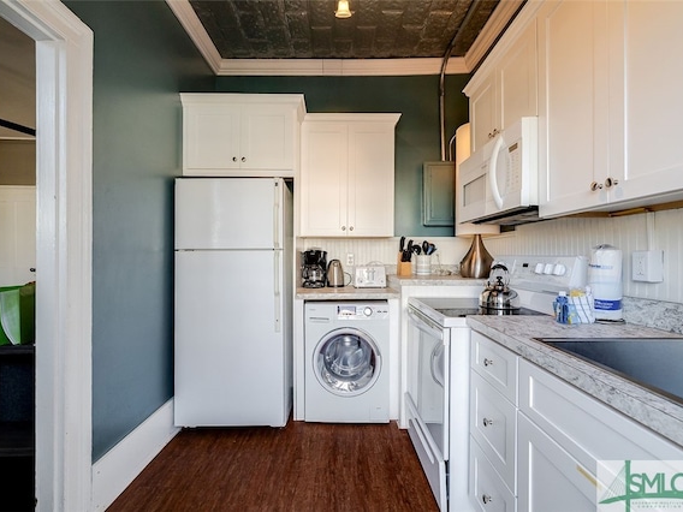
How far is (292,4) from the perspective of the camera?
2484 mm

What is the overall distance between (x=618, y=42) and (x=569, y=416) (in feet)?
3.89

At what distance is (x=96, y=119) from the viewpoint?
1621 millimetres

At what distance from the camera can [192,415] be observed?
2.41 meters

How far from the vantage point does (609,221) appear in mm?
1588

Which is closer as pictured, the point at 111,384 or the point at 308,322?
the point at 111,384

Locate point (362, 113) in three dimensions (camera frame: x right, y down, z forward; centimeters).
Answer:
(18, -122, 297)

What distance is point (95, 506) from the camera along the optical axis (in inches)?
62.7

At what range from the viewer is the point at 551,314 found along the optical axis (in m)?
1.79

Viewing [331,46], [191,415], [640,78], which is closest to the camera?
[640,78]

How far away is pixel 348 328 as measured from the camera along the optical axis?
2544 millimetres

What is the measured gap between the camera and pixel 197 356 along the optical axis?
7.88 ft

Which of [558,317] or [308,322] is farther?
[308,322]

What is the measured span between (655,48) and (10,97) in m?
4.30

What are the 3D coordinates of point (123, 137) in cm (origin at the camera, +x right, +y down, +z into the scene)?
(-117, -63, 184)

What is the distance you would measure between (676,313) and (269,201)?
2130 mm

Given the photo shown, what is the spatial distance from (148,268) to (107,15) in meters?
1.34

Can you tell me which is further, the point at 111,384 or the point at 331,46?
the point at 331,46

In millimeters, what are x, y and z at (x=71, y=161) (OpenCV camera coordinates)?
(-1133, -396, 1439)

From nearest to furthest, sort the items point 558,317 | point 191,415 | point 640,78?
point 640,78, point 558,317, point 191,415

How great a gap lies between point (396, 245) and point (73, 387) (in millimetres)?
2505

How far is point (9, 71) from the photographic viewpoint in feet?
8.56

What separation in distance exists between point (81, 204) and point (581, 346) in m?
2.04
